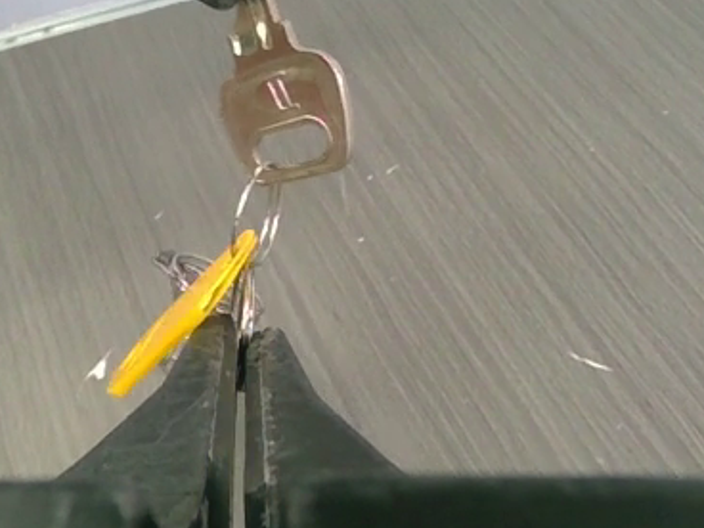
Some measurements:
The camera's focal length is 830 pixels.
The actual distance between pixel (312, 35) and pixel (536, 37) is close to 180 millimeters.
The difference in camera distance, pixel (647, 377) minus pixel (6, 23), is -229 millimeters.
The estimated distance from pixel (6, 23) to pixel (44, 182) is 257 millimeters.
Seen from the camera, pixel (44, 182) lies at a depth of 570 millimeters.
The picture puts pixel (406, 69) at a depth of 654 millimeters.
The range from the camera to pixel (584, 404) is 495 millimeters.
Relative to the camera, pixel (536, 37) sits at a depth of 683 millimeters.
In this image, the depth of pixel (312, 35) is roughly 674 millimeters.
